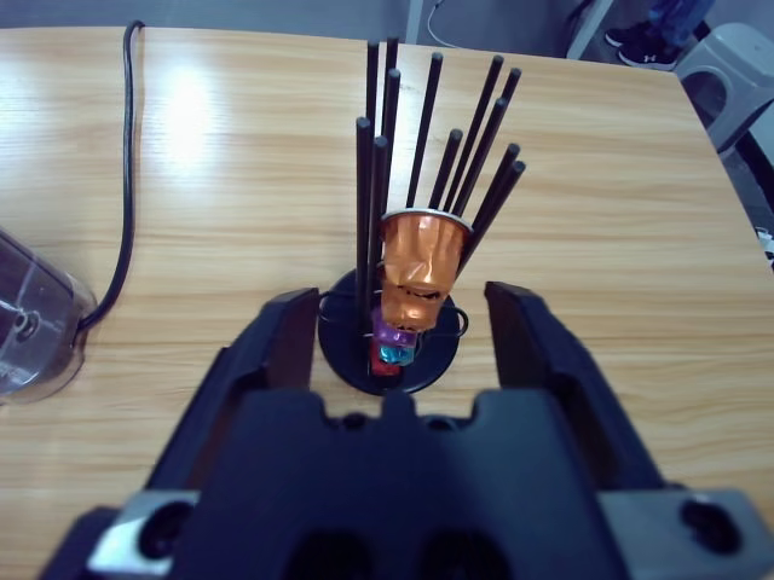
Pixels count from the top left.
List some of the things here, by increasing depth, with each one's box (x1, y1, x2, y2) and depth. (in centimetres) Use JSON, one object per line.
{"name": "copper coffee capsule", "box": [382, 209, 472, 331], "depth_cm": 12.4}
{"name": "purple coffee capsule", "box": [372, 307, 417, 349], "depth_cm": 17.9}
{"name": "clear plastic container", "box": [0, 230, 96, 405], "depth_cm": 21.1}
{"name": "black capsule holder", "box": [318, 271, 468, 396], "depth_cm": 26.5}
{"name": "white plastic stool", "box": [675, 23, 774, 152], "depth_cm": 106.0}
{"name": "black shoe", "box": [618, 39, 677, 71], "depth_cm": 170.1}
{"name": "black shoe", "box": [605, 22, 651, 48], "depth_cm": 172.8}

